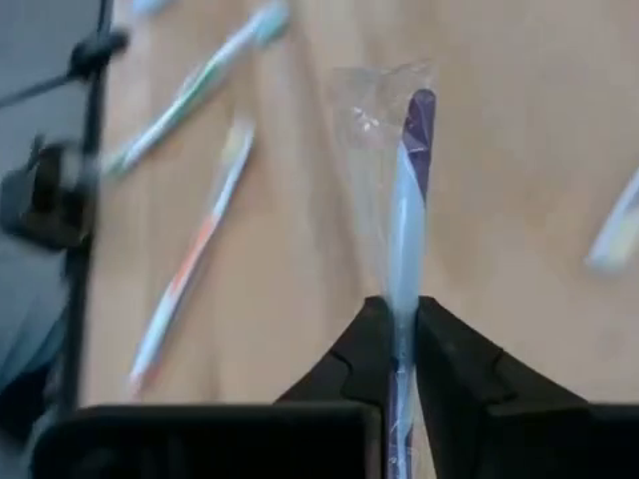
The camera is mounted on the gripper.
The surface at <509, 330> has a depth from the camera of 208 millimeters.
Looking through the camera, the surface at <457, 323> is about 86 millimeters away.
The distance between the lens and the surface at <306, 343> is 242 millimeters.
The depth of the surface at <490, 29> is 283 millimeters.
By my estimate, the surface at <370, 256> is 249 millimeters from the camera.
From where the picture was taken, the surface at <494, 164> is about 245 millimeters away.
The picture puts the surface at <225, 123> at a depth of 330 millimeters.
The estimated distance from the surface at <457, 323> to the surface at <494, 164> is 186 millimeters.
